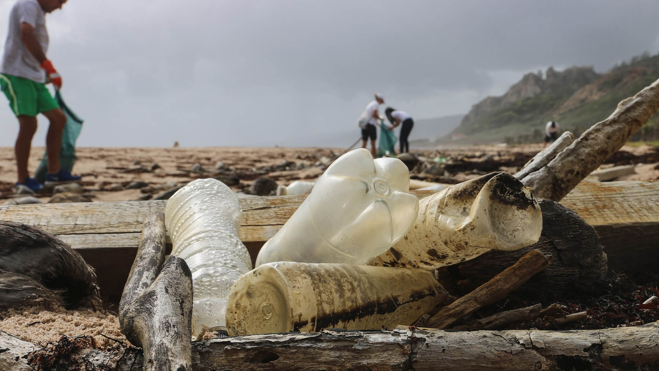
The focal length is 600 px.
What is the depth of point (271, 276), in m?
0.53
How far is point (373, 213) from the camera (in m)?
0.61
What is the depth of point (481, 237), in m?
0.52
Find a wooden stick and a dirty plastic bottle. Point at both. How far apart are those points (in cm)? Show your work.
Wooden stick: pixel (491, 290), depth ~ 56.2 cm
Dirty plastic bottle: pixel (329, 297), depth ~ 54.4 cm
Difference across the image ~ 15.2 cm
Depth difference = 56.2 - 54.4 = 1.8 cm
Total distance = sqrt(difference across the image**2 + depth difference**2) = sqrt(15.2**2 + 1.8**2) = 15.3 cm
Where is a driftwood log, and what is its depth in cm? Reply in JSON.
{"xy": [553, 243], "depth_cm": 62.9}
